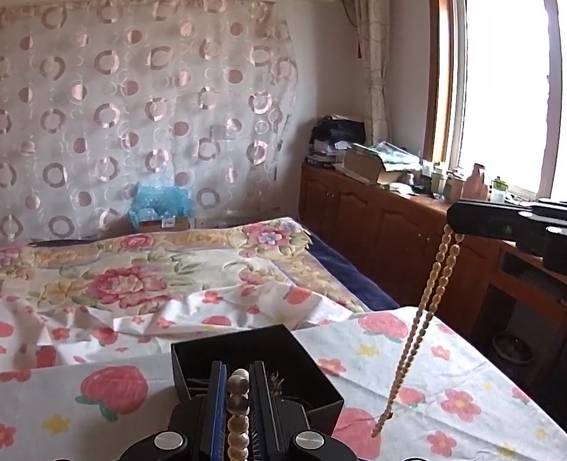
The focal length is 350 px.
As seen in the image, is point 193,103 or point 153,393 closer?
point 153,393

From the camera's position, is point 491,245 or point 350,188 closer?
point 491,245

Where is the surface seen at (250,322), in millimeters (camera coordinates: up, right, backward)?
(-245, -86, -915)

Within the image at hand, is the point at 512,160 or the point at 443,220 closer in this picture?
the point at 443,220

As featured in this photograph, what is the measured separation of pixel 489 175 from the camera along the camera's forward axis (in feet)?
5.035

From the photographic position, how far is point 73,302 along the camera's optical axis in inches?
36.06

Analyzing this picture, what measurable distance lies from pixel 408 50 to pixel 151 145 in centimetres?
172.8

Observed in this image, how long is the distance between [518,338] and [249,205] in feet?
5.983

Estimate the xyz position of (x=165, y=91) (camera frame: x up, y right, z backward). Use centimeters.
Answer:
(84.5, -66.4, -188.1)

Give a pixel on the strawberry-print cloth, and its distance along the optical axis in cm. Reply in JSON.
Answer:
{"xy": [39, 444], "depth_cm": 22.2}

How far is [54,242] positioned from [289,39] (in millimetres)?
1868

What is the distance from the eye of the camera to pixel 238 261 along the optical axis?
1320mm

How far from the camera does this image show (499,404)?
13.64 inches

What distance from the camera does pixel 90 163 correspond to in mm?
1790

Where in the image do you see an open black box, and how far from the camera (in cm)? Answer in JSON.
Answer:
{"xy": [296, 367], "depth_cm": 34.7}

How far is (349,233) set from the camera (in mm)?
2077

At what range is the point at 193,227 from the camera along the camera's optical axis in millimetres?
2146

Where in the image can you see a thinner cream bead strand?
(415, 325)

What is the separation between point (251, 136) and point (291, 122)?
0.309 metres

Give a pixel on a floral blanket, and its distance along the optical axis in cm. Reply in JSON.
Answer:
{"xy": [124, 285], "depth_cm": 105.6}

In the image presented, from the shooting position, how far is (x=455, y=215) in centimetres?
18.7

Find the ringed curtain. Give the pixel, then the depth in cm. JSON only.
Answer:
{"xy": [113, 114], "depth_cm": 177.5}
